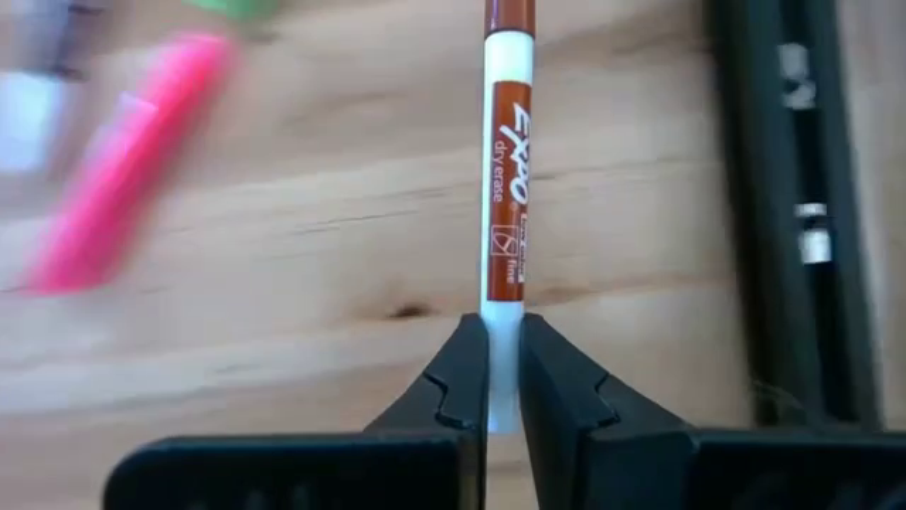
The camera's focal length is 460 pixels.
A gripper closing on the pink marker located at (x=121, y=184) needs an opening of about 2.2 cm.
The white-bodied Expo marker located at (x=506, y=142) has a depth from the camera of 9.5 cm.
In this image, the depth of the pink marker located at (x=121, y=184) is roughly 12.9 cm.
